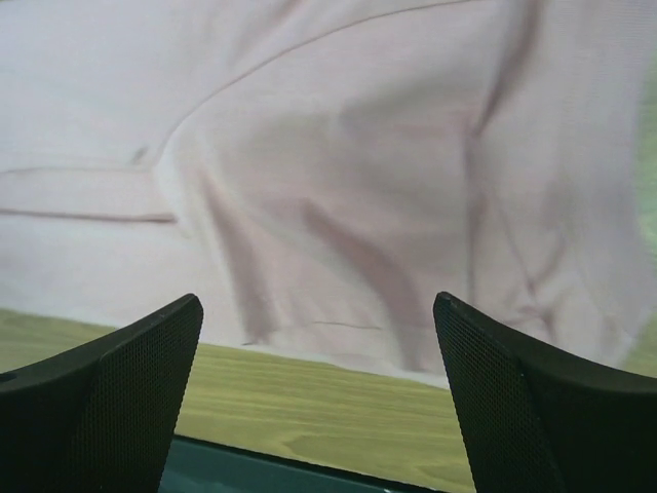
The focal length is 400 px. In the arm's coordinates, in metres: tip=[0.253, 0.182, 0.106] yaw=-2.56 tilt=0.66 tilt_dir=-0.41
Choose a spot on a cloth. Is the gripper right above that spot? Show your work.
Cloth: pixel (315, 164)
Spot straight below the gripper: (383, 233)
Gap right in the image ≈ -0.041 m
Gap up in the image ≈ 0.036 m
Image right, in the arm's axes = (cos(yaw), sin(yaw)) = (cos(-2.56), sin(-2.56)) = (-0.836, -0.549)
Image up, in the arm's axes = (-sin(yaw), cos(yaw)) = (0.549, -0.836)
Move = gap right × image right + gap up × image up = -0.041 × (-0.836, -0.549) + 0.036 × (0.549, -0.836) = (0.054, -0.008) m
Target = tip + move = (0.253, 0.182) + (0.054, -0.008) = (0.307, 0.174) m
Distance to move = √(0.054² + (-0.008)²) = 0.055 m
Lined up (within 0.02 m)? 0.055 ≥ 0.02, so no
